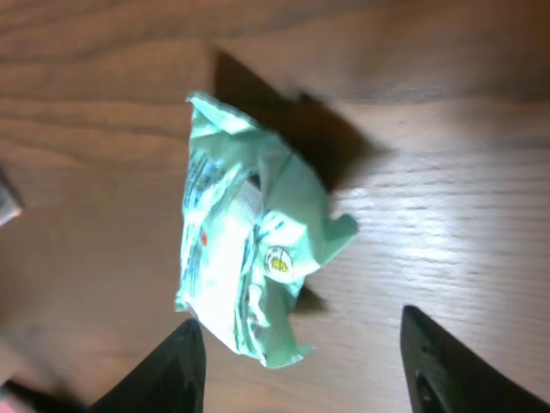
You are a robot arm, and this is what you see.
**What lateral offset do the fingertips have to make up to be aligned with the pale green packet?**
9 millimetres to the left.

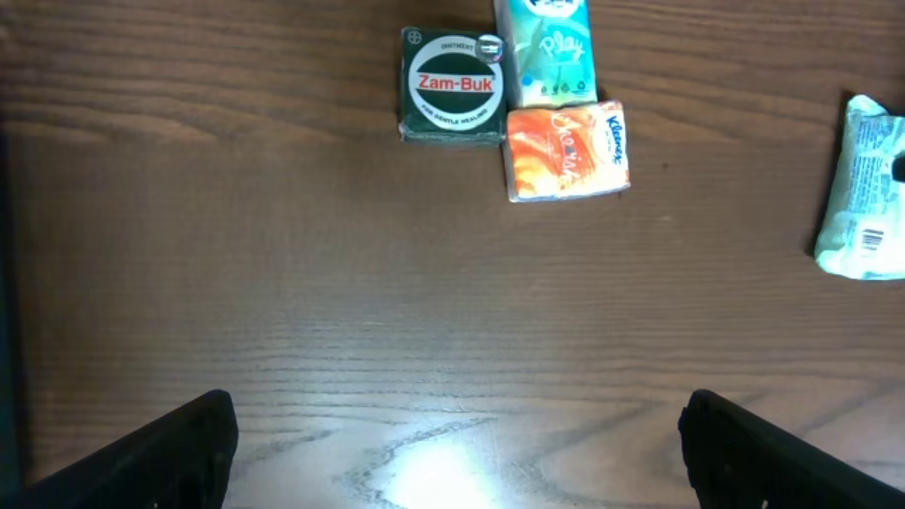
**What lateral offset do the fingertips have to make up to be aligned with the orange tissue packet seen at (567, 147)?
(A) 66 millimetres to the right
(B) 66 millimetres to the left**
(A) 66 millimetres to the right

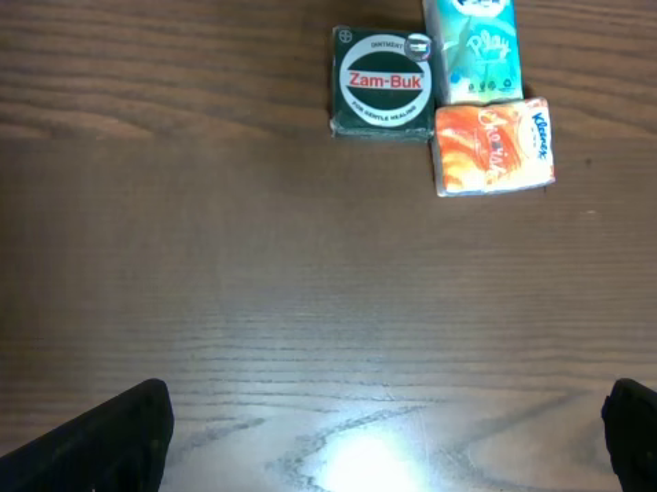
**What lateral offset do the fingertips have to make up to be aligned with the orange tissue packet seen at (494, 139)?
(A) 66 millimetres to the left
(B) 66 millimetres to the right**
(B) 66 millimetres to the right

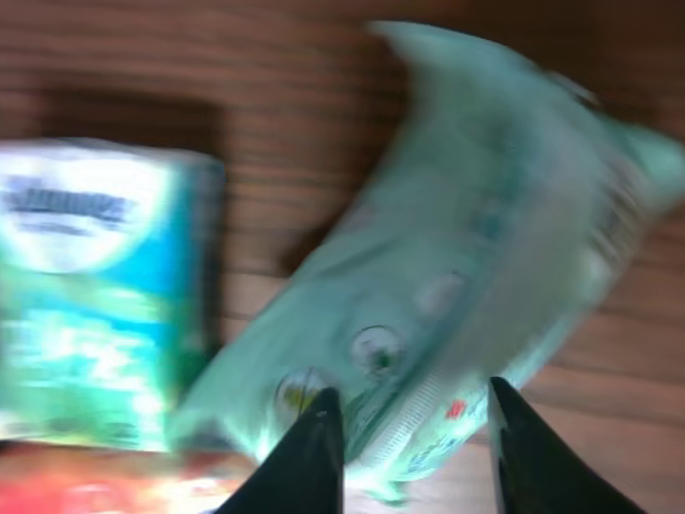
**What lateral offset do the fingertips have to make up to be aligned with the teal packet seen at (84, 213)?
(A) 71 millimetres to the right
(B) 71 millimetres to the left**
(B) 71 millimetres to the left

